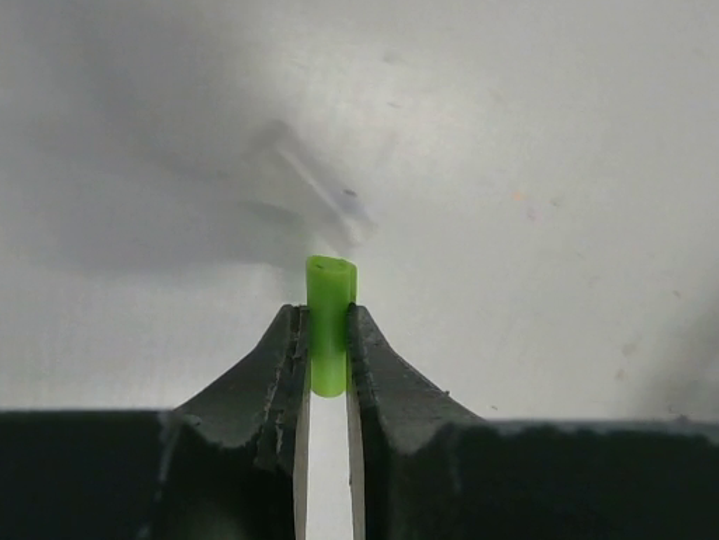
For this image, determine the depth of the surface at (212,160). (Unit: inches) 5.9 inches from the camera.
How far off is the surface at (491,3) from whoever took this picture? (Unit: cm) I'd say 15.4 centimeters.
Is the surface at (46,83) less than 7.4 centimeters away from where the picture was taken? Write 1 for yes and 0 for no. 0
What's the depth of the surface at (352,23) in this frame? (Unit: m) 0.145 meters, roughly.
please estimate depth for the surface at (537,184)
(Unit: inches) I'd estimate 7.2 inches.
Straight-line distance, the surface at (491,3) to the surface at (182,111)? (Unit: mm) 91 millimeters
